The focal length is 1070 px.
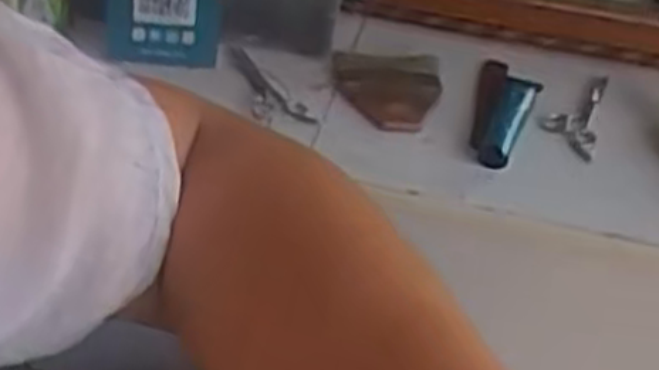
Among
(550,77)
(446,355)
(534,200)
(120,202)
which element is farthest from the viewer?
(550,77)

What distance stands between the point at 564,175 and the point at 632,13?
0.26 m

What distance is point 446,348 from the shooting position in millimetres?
262

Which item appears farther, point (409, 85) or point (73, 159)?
point (409, 85)

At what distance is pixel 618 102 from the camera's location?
117.5 centimetres

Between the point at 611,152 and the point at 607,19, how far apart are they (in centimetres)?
18.9

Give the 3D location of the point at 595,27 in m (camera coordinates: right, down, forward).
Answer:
(0.298, -0.177, 1.213)

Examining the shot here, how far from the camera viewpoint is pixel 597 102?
3.718ft

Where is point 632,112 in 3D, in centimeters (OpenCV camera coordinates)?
(32.7, -7.9, 117.6)

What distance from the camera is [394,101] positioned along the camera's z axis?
107.3 centimetres

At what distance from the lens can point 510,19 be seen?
121.0cm

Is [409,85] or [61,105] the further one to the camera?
[409,85]

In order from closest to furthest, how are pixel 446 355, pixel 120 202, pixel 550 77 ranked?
pixel 446 355 → pixel 120 202 → pixel 550 77

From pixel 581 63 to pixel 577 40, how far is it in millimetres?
26

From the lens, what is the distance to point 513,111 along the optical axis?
3.419 feet

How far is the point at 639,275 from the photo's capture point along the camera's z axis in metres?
1.01

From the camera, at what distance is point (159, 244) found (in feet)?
1.02

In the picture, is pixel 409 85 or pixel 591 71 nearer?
pixel 409 85

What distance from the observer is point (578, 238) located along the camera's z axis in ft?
3.28

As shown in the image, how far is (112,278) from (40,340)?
28mm

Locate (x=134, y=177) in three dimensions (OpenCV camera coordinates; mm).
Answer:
(-55, -2, 296)

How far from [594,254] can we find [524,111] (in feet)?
0.53

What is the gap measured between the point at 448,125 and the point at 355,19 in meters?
0.25
